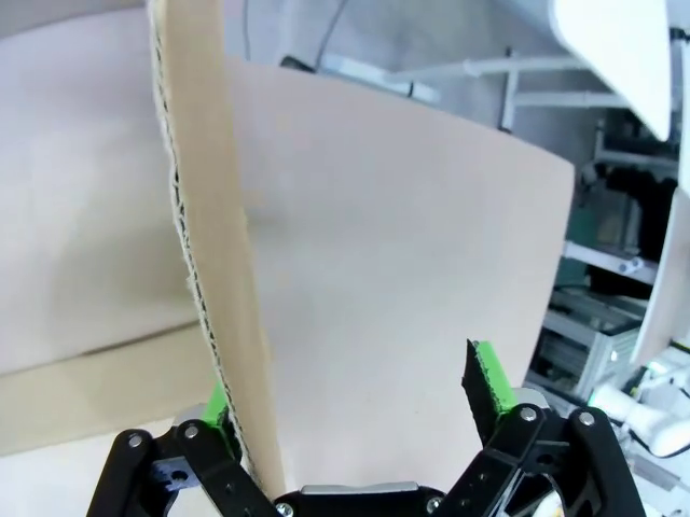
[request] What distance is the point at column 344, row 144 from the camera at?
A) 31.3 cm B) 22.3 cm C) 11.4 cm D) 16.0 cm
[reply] A
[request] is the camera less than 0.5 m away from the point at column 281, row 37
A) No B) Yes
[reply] A
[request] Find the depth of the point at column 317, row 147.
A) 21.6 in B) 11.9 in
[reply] B
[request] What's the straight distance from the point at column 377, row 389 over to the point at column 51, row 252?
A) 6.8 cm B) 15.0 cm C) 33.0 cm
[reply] C
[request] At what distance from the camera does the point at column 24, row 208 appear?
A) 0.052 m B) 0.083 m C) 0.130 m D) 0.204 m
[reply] D
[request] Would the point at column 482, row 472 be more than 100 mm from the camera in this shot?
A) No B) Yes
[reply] A
